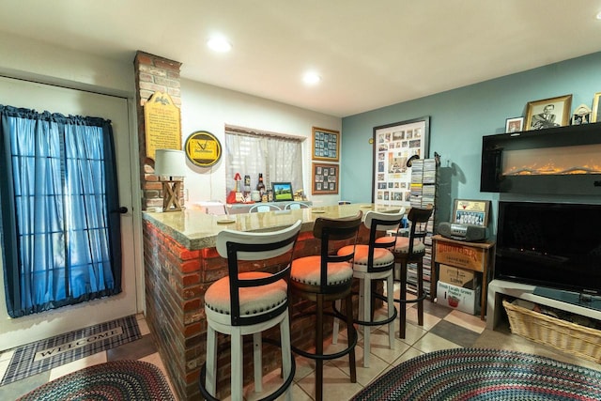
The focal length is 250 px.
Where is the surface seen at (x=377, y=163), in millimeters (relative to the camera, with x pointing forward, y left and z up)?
(3822, -1180, 565)

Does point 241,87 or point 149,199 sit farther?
point 241,87

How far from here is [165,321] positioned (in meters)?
1.68

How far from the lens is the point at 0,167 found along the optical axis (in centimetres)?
190

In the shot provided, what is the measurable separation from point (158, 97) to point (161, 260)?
146 cm

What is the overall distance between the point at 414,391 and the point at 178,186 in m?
2.26

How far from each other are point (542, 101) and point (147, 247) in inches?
155

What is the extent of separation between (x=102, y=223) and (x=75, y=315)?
84cm

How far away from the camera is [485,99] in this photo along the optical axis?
272cm

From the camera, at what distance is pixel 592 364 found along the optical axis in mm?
1805

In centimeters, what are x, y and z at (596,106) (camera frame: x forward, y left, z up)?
(207, -248, 79)

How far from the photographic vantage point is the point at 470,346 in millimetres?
2012

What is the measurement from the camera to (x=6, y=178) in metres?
1.92

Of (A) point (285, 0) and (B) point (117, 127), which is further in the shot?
(B) point (117, 127)

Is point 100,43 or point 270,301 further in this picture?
point 100,43

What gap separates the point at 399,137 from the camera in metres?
3.52

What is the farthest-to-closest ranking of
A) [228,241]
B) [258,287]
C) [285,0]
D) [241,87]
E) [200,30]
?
[241,87], [200,30], [285,0], [258,287], [228,241]

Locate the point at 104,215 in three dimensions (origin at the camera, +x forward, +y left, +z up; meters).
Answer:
(2.32, 1.83, -0.14)

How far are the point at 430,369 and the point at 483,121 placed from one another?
257 centimetres

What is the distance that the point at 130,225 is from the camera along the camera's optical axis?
8.21 ft

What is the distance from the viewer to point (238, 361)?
1055 millimetres

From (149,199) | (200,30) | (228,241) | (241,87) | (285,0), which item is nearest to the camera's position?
(228,241)

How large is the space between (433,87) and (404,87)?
1.11 feet
